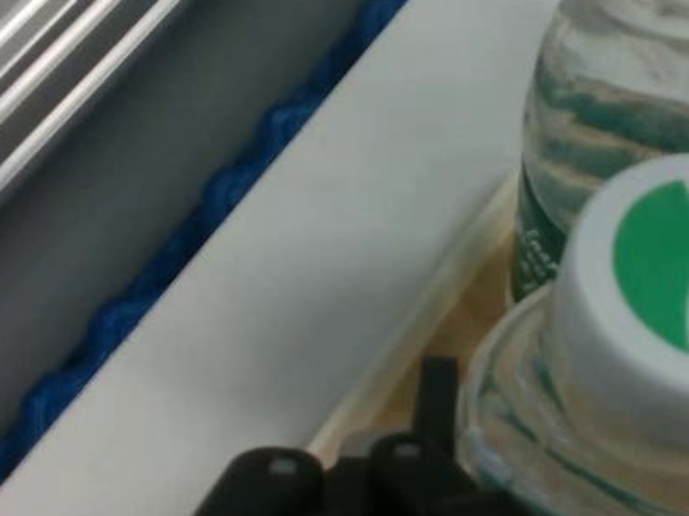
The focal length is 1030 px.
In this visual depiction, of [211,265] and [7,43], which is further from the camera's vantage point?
[7,43]

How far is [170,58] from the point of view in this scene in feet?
1.617

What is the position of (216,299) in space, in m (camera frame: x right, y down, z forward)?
(-0.038, 0.013, 0.316)

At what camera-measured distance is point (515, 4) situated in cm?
35.4

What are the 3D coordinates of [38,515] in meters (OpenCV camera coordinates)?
(-0.083, 0.070, 0.293)

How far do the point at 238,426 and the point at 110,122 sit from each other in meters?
0.226

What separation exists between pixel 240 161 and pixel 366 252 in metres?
0.271

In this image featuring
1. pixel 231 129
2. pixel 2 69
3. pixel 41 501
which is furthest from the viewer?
pixel 231 129

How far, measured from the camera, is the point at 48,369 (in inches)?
21.55

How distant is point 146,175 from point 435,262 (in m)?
0.251

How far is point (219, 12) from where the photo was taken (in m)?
0.505

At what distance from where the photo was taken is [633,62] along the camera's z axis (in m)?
0.162

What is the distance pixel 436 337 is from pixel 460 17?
120 millimetres

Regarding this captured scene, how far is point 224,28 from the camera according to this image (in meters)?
0.516

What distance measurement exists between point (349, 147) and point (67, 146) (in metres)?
0.180

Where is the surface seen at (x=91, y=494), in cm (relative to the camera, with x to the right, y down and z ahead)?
(-6.9, 6.5, 29.4)

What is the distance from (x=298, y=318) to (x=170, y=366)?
39mm

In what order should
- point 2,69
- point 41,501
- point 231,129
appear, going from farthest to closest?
point 231,129 → point 2,69 → point 41,501

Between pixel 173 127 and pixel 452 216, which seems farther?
pixel 173 127

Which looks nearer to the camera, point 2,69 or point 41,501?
point 41,501

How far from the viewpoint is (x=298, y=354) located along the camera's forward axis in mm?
306

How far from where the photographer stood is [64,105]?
448 millimetres

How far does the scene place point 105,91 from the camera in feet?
1.518
